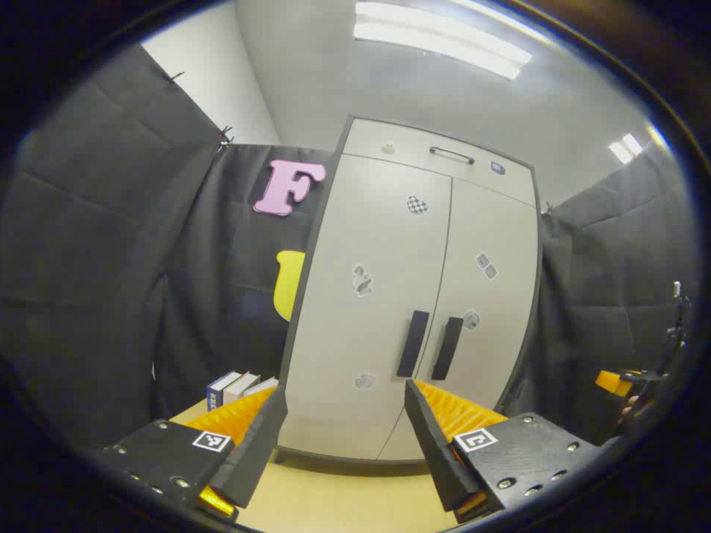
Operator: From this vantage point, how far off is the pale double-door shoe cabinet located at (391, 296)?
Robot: ~46.2 centimeters.
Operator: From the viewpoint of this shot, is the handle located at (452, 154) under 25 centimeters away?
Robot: Nope.
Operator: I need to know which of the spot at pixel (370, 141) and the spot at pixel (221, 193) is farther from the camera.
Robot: The spot at pixel (221, 193).
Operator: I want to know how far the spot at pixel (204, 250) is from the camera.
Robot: ~89.6 centimeters.
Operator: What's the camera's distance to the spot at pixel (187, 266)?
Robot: ~85.9 centimeters.
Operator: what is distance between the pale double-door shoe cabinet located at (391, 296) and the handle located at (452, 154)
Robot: ~44.0 centimeters.
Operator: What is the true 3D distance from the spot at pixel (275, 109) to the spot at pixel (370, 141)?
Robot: ~245.6 centimeters.
